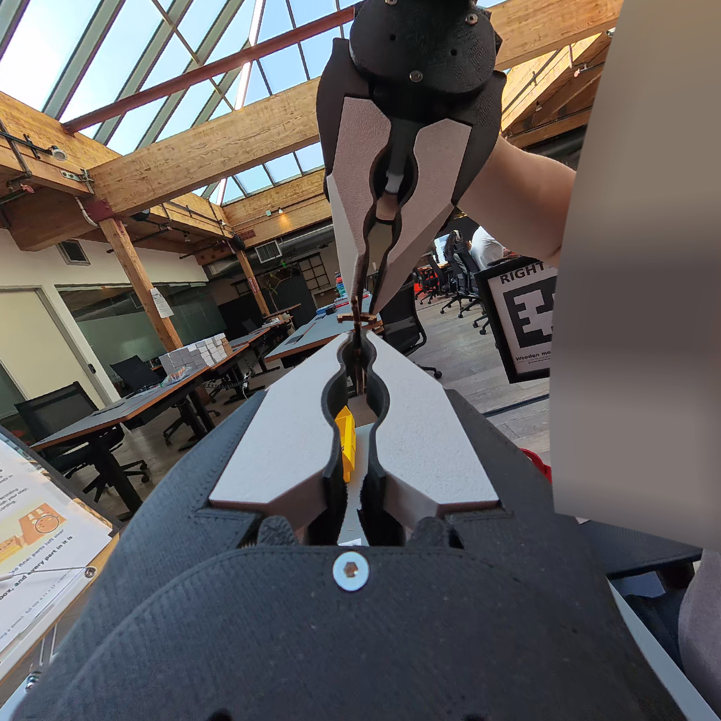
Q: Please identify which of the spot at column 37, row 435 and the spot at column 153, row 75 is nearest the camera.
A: The spot at column 37, row 435.
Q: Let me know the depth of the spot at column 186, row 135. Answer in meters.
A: About 3.74 m.
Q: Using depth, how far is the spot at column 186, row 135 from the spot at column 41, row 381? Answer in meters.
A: About 3.60 m.
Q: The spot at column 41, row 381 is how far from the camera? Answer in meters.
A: About 3.86 m.
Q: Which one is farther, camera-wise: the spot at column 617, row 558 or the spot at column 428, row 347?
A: The spot at column 428, row 347.
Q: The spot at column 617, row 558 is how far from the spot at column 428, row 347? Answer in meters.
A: About 3.44 m.
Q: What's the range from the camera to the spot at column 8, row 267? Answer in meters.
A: About 3.84 m.
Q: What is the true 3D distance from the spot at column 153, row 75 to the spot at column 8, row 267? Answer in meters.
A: About 3.26 m.
